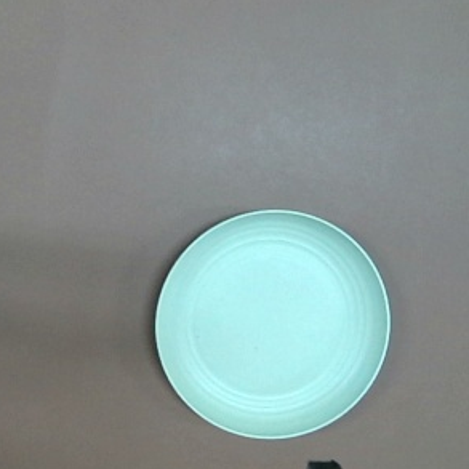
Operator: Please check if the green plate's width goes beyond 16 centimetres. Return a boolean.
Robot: true
